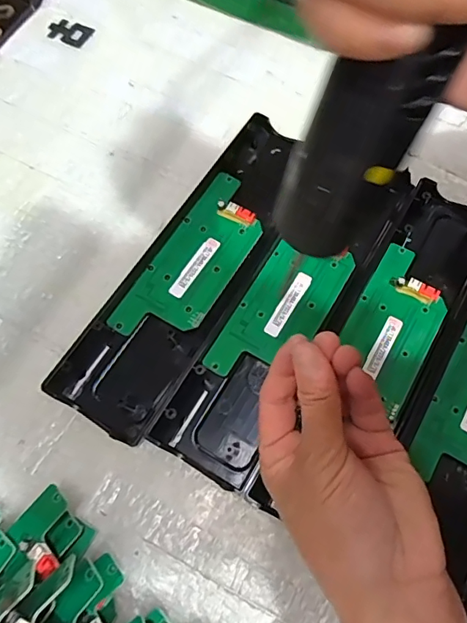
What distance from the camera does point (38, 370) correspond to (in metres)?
0.332

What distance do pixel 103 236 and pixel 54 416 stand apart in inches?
5.16

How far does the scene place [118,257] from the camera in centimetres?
35.2

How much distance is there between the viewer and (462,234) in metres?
0.321

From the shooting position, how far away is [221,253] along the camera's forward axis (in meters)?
0.334

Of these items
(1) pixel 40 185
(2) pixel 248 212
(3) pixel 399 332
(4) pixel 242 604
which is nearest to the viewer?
(4) pixel 242 604

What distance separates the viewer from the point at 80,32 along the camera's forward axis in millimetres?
439

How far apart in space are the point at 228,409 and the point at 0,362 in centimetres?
15.9

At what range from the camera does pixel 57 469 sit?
308mm

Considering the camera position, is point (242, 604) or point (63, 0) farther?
point (63, 0)

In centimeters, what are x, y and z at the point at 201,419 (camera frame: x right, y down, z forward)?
(-1.8, 6.8, 30.3)

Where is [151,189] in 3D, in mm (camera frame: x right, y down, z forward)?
(-61, -94, 372)

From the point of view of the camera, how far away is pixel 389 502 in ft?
0.653

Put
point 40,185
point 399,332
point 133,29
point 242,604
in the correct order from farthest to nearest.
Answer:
1. point 133,29
2. point 40,185
3. point 399,332
4. point 242,604

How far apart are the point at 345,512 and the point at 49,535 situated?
18.4 cm

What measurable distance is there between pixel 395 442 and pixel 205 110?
1.000 feet

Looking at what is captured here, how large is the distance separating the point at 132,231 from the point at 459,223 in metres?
0.240

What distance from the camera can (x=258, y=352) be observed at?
0.307m

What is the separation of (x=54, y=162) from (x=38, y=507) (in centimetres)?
25.6

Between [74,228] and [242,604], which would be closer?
[242,604]

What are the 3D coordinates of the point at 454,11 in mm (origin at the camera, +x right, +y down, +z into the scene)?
(47, -64, 94)

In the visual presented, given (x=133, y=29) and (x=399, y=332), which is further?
(x=133, y=29)

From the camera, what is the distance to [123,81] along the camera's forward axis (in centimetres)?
41.3
